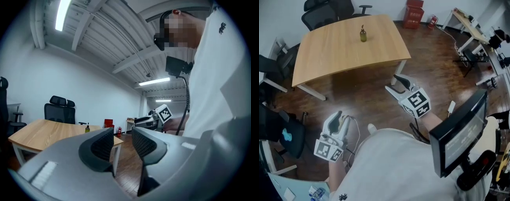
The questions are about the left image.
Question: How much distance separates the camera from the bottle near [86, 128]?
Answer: 0.51 m

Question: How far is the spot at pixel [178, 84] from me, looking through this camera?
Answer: 2.28 m

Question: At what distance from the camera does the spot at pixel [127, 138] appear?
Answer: 2.02 m

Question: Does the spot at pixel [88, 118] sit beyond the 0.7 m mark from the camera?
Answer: yep

